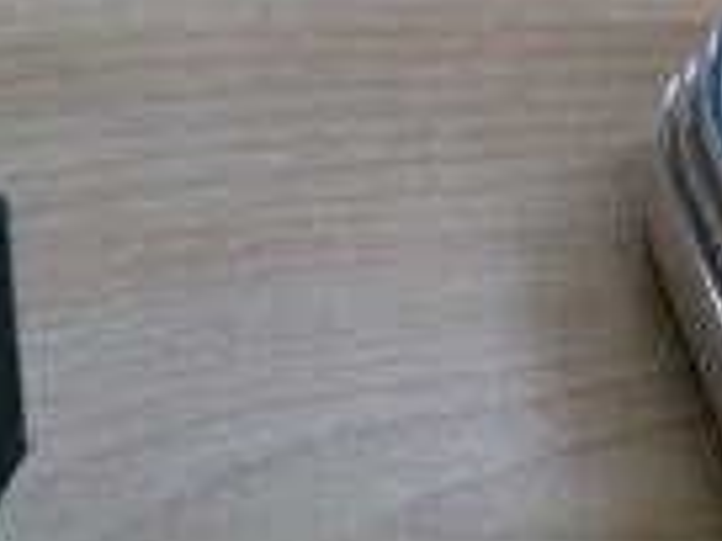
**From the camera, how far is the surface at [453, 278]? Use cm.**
16.4 centimetres

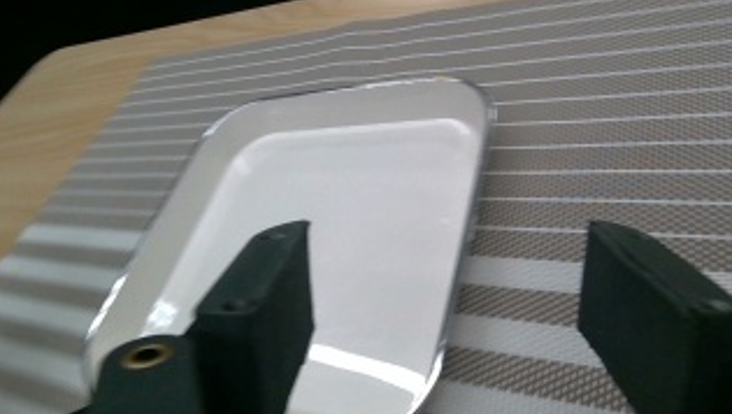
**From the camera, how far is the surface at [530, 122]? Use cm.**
20.0 centimetres

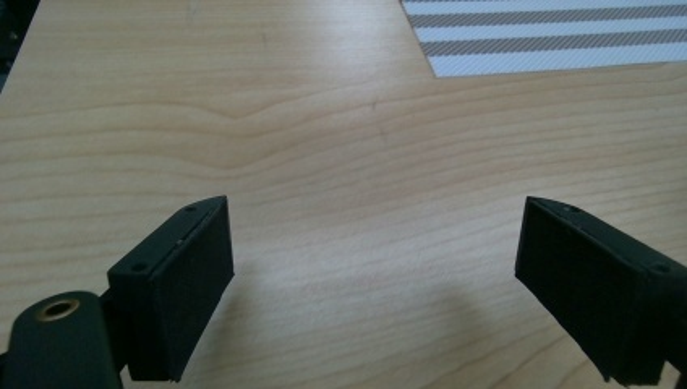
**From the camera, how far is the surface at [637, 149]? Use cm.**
14.8 centimetres

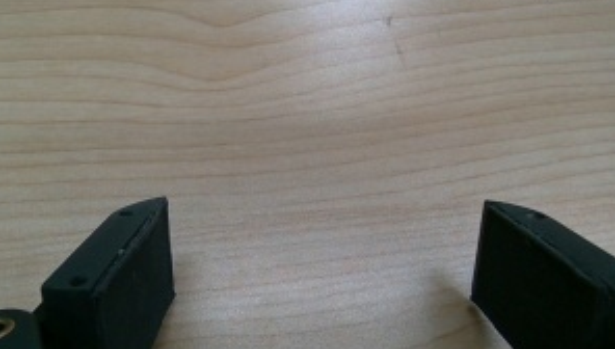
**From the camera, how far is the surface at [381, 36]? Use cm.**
15.4 centimetres

